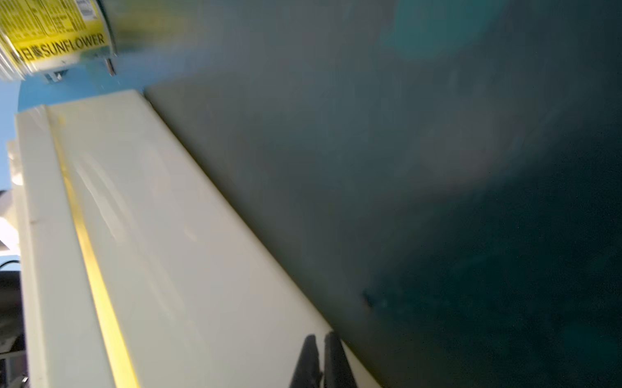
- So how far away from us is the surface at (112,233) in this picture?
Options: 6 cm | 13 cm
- 13 cm
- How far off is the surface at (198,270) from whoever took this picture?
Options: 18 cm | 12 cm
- 12 cm
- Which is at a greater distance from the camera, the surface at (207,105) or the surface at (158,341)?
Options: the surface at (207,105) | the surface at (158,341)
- the surface at (207,105)
